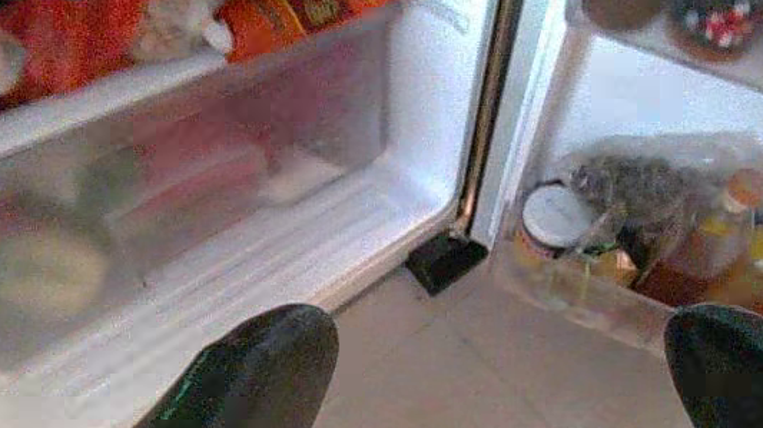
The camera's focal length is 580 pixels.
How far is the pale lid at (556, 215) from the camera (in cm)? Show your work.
Real span ≈ 6.5 cm
Edges: (536, 239), (575, 193)
Apparent span = √((575 − 536)² + (239 − 193)²) = 60 px
Depth = focal length × real span / apparent span = 580 × 6.5 / 60 = 62.8 cm
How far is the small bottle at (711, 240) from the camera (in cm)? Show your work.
Real span ≈ 5.3 cm
Edges: (695, 227), (734, 260)
Apparent span = √((734 − 695)² + (260 − 227)²) = 51 px
Depth = focal length × real span / apparent span = 580 × 5.3 / 51 = 60.3 cm
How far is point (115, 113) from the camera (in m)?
0.482
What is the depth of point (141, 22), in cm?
43.8
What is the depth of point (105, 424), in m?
0.593
